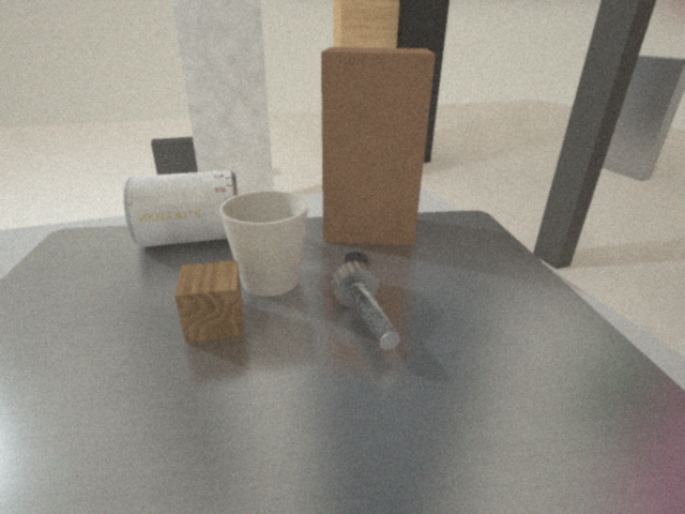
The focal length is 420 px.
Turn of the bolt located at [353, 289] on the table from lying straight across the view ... 72°
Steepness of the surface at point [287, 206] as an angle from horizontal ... 81°
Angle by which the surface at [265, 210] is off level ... 81°
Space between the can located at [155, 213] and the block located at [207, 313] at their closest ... 10.2 cm
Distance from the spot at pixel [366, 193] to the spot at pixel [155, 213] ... 21.3 cm
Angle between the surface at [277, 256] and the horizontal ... 81°
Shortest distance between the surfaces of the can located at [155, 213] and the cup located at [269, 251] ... 4.3 cm
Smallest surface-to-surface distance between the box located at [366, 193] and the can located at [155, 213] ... 8.7 cm
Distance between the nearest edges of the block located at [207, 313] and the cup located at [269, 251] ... 1.0 cm
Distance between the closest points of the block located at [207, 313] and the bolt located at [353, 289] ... 7.6 cm
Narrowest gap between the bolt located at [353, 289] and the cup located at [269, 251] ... 3.7 cm
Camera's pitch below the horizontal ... 29°
